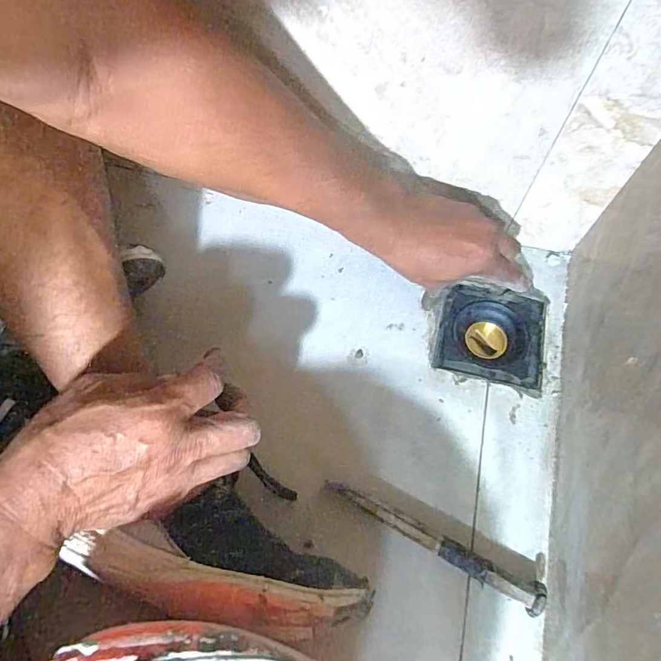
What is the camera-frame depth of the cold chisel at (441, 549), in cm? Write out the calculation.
Edges: (329, 481), (542, 614)
Real size across the line of sight ≈ 19.9 cm
Size in pixels = sqrt((542 - 329)^2 + (614 - 481)^2) = 251 px
Focal length ≈ 470 px
Distance from the camera = focal length * real size / size in pixels = 470 * 19.9 / 251 = 37.3 cm
